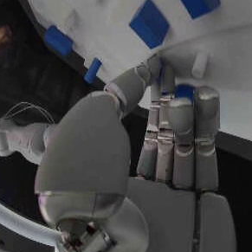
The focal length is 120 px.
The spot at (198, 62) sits 0.070 m from the camera.
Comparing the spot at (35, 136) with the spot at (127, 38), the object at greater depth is the spot at (35, 136).
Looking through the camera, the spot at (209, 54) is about 0.068 m away.
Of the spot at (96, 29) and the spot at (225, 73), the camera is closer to the spot at (225, 73).
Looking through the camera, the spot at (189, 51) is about 0.080 m away.
